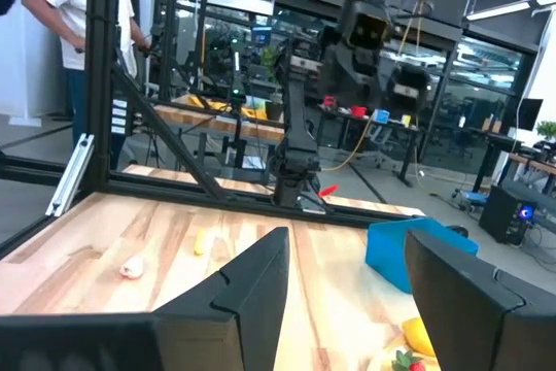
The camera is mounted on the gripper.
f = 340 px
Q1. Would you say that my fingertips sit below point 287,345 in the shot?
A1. nope

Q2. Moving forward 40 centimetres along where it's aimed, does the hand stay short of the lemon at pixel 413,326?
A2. nope

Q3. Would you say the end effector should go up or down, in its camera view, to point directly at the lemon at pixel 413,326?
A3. down

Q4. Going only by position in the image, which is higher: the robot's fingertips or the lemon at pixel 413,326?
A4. the robot's fingertips

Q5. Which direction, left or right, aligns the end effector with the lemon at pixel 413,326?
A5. right

